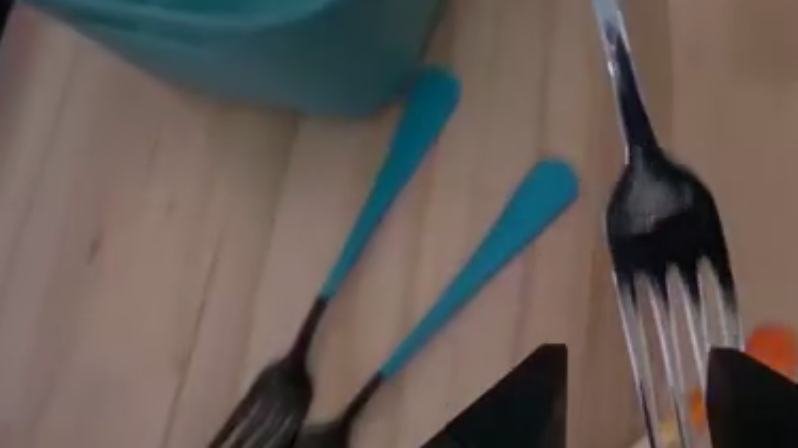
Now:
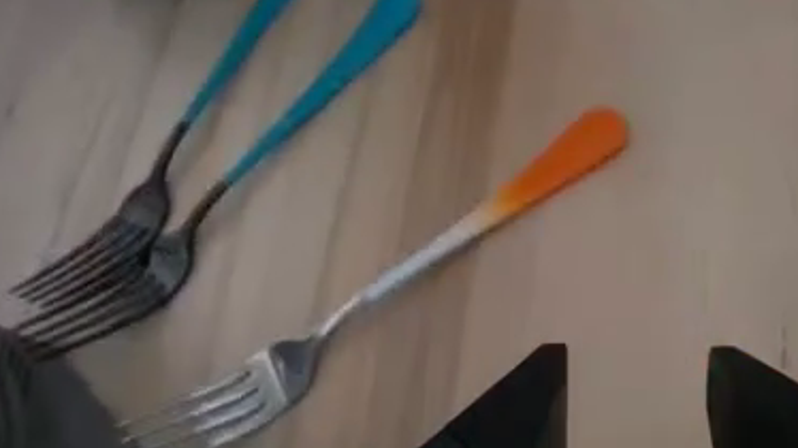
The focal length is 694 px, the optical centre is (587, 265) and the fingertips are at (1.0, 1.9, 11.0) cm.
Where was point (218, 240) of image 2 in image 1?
[374, 434]
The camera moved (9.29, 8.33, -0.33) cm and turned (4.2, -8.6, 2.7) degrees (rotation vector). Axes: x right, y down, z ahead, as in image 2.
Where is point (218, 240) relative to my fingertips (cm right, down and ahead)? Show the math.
In image 1: (374, 434)
Lens distortion: small
Without the rotation = (374, 434) rotated by (-4.2, 8.6, -2.7) degrees = (490, 490)
Parallax in x = 490 - 218 = 272 px
Pixels from centre = 490 - 587 = -97 px
Depth = (focal length × move right - pixels from centre × move ahead) / parallax = (694 × 9.29 - (-97) × (-0.33)) / 272 = (6447.26 - 32.01) / 272 = 6415.25 / 272 = 23.6 cm
Right of the camera ≈ -12.7 cm
Down from the camera ≈ -0.9 cm
Offset = (right, down, depth) - fingertips = (-12.7, -0.9, 23.6) - (1.0, 1.9, 11.0) = (-13.7, -2.8, 12.6) cm
Is that point where the fingertips would close? no
